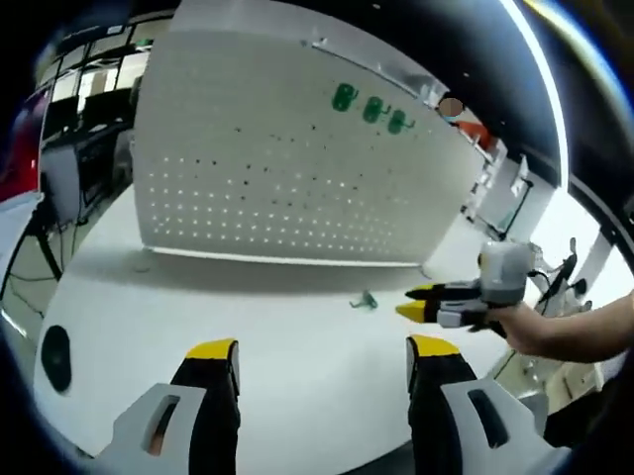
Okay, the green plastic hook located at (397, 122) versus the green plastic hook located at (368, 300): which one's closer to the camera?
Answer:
The green plastic hook located at (397, 122)
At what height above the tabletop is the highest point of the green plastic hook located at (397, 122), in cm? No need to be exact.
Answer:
Roughly 33cm
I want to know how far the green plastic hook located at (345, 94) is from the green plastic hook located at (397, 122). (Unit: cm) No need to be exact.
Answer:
Roughly 10cm
